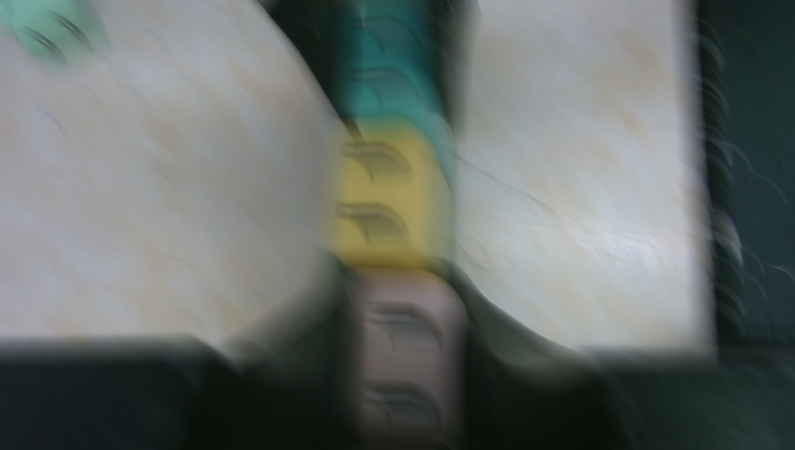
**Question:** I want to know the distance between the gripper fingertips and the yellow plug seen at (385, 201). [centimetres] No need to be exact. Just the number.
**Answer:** 5

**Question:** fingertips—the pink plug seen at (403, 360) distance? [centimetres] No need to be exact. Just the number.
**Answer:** 6

